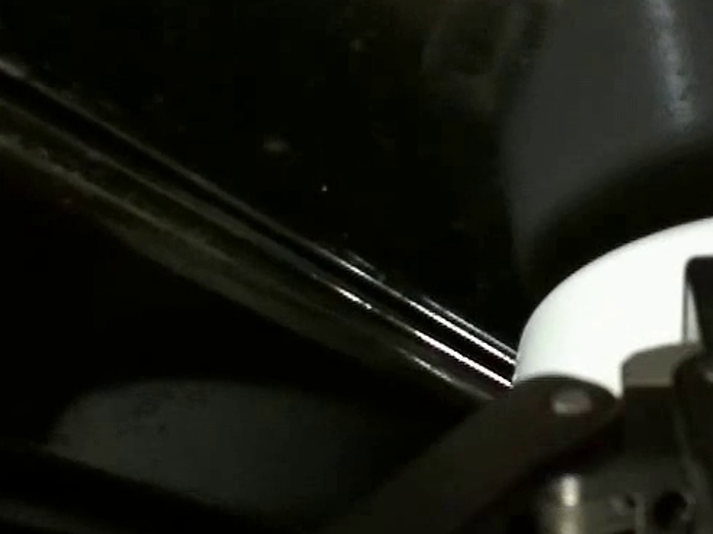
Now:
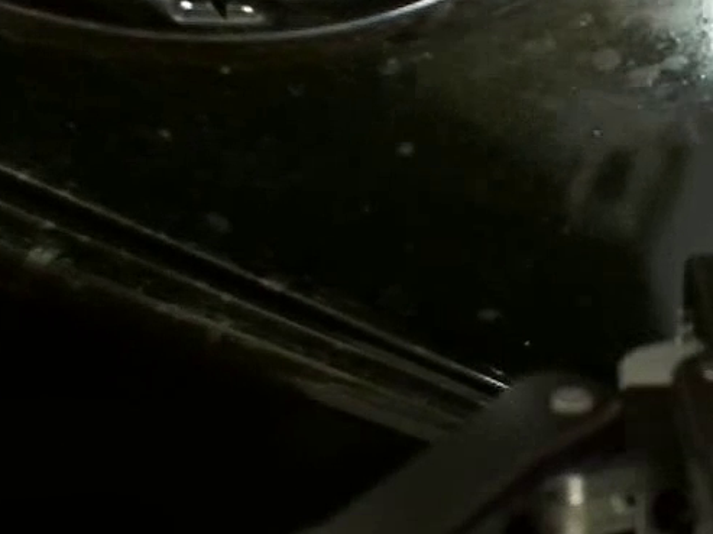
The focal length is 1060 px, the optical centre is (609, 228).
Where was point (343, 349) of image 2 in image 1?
[100, 161]
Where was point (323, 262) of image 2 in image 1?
[68, 47]
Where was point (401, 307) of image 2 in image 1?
[171, 121]
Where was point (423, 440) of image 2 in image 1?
[197, 283]
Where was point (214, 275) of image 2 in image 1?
out of view
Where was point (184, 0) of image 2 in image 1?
out of view
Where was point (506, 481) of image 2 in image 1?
on the gripper
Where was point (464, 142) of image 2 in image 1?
out of view
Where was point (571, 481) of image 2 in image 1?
on the gripper
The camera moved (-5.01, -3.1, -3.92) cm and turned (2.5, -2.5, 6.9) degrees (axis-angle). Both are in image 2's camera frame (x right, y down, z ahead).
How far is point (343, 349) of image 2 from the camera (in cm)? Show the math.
Match in image 1: (100, 161)
Lens distortion: small
With the camera's turn undone = (100, 161) rotated by (-2.5, 2.5, -6.9) degrees = (154, 266)
Parallax in x = 154 - 343 = -189 px
Pixels from centre = 154 - 609 = -455 px
Depth = (focal length × move right - pixels from centre × move ahead) / parallax = (1060 × (-5.01) - (-455) × (-3.92)) / (-189) = (-5310.6 - 1783.6) / (-189) = -7094.2 / (-189) = 37.5 cm
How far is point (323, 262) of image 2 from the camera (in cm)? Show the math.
Match in image 1: (68, 47)
Lens distortion: small
With the camera's turn undone = (68, 47) rotated by (-2.5, 2.5, -6.9) degrees = (113, 159)
Parallax in x = 113 - 323 = -210 px
Pixels from centre = 113 - 609 = -496 px
Depth = (focal length × move right - pixels from centre × move ahead) / parallax = (1060 × (-5.01) - (-496) × (-3.92)) / (-210) = (-5310.6 - 1944.32) / (-210) = -7254.92 / (-210) = 34.5 cm
